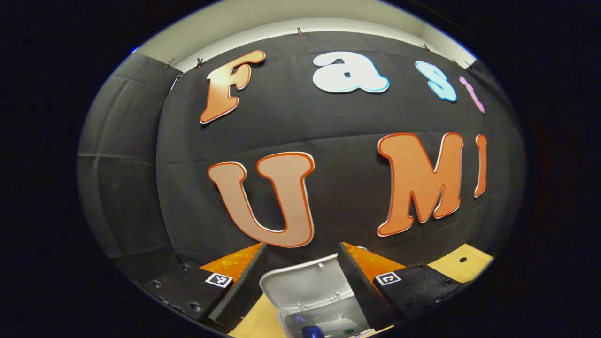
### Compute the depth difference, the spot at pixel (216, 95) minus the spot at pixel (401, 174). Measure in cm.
10.7 cm

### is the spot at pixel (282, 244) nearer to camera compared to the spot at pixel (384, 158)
no

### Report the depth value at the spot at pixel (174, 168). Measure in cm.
44.5 cm

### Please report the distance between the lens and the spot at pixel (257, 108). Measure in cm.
42.6 cm

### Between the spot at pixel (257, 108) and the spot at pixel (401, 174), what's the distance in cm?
48.7 cm

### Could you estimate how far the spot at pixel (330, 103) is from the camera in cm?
39.0 cm

